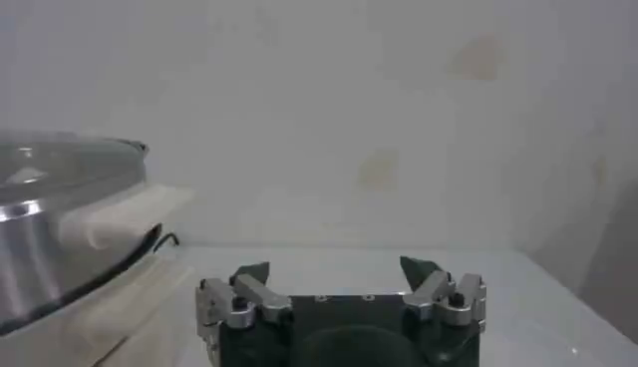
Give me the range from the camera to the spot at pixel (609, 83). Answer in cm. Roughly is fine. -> Roughly 50 cm
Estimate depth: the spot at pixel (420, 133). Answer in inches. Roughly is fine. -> Roughly 21 in
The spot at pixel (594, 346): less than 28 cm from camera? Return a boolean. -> False
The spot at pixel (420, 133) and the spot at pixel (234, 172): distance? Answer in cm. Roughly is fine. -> Roughly 32 cm
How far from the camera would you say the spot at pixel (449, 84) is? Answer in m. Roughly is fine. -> Roughly 0.51 m
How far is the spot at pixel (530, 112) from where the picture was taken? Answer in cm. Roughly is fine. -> Roughly 52 cm
